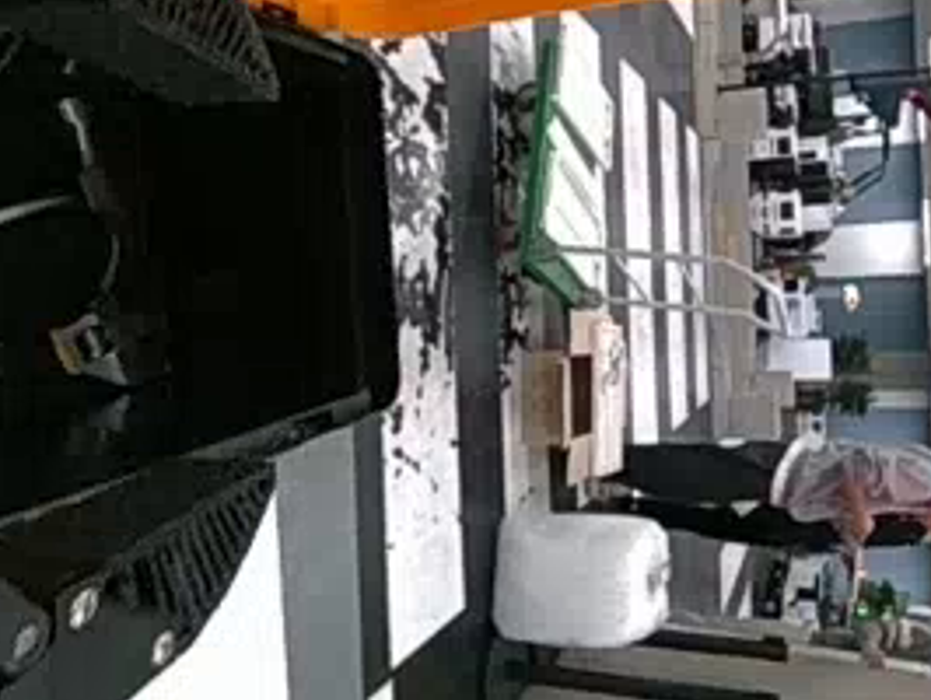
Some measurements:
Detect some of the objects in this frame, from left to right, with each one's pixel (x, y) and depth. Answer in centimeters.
- white plastic container: [561, 579], 234.4 cm
- cardboard box: [575, 400], 288.6 cm
- potted plant: [845, 393], 1179.2 cm
- potted plant: [848, 351], 1193.0 cm

